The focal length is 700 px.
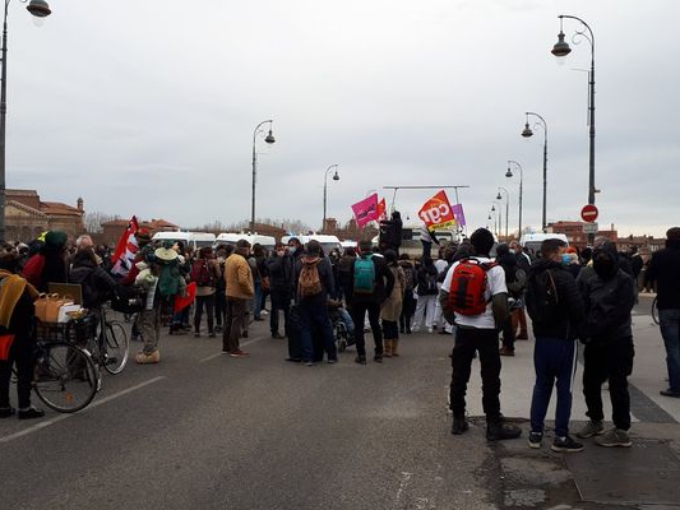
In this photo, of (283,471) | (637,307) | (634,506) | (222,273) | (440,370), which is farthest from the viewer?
(637,307)

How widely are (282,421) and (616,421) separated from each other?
316 cm

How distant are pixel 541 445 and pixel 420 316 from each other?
9452mm

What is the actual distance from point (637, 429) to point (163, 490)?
4.41 metres

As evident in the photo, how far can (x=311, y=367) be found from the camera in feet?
34.5

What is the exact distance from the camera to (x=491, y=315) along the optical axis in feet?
21.3

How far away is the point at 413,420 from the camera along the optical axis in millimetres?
7270

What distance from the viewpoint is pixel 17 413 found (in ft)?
24.0

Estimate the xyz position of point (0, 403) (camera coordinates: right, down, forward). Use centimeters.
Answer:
(-347, 152, 714)

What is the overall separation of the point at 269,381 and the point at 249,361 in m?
1.77

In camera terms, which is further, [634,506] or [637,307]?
[637,307]

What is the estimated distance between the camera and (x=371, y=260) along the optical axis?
35.6ft

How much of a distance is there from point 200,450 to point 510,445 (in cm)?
273

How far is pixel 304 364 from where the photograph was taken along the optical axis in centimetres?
1078

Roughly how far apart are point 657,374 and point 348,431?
5.24m

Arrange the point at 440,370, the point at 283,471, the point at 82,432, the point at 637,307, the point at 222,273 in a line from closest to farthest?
the point at 283,471, the point at 82,432, the point at 440,370, the point at 222,273, the point at 637,307

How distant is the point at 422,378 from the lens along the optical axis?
973cm

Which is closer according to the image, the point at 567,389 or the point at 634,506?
the point at 634,506

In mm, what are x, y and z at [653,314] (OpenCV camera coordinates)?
(7572, 1433, 17132)

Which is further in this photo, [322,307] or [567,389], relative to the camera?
[322,307]

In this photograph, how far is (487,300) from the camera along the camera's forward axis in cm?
647

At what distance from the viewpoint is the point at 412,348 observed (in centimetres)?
1278

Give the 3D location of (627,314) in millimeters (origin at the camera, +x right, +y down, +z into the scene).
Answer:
(2599, 538, 6426)
